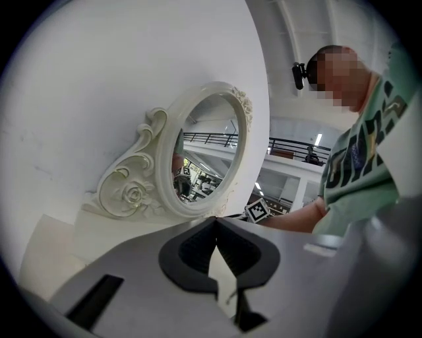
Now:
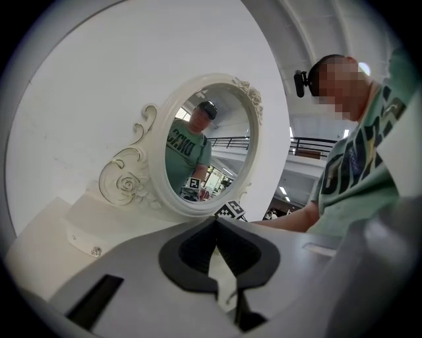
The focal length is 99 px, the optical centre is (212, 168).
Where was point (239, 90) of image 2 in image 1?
[235, 99]
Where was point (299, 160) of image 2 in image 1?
[275, 159]
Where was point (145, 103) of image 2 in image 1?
[152, 108]
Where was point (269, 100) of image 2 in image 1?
[256, 108]
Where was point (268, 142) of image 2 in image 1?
[252, 146]
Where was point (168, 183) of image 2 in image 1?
[173, 188]
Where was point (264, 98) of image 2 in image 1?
[253, 106]
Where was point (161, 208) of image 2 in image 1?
[165, 213]
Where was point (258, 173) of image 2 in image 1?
[242, 173]
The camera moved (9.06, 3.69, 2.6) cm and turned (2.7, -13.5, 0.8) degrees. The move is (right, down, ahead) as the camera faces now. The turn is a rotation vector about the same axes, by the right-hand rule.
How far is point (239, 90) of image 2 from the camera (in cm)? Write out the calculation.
Match in image 1: (235, 99)
Lens distortion: too large to triangulate
Depth: about 40.1 cm
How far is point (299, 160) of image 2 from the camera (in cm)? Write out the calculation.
Match in image 1: (275, 159)
Lens distortion: too large to triangulate
Depth: about 239.4 cm
